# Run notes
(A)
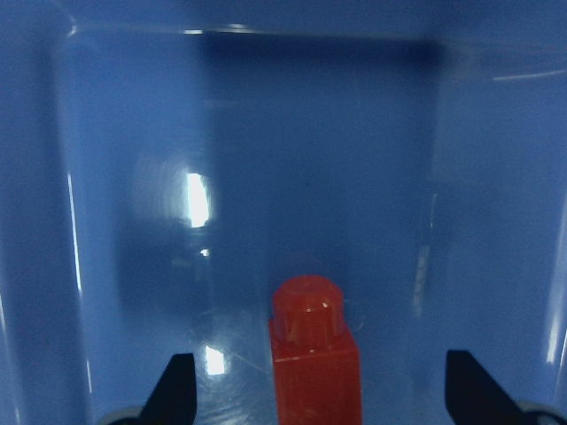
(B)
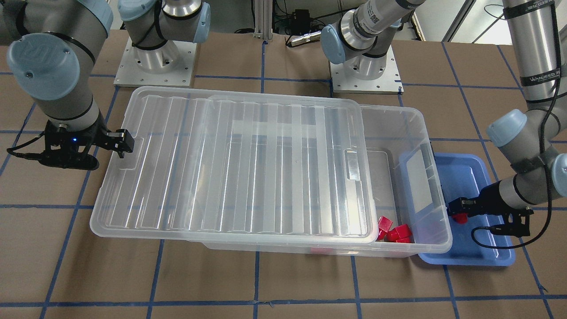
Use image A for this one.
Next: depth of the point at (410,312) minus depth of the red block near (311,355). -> 3.4 centimetres
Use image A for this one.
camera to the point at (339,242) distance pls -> 16.2 centimetres
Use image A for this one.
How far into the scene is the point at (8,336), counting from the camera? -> 13.7 centimetres
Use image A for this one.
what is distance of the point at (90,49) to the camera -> 13.4 centimetres
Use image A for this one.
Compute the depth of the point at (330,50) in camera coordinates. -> 14.4 centimetres
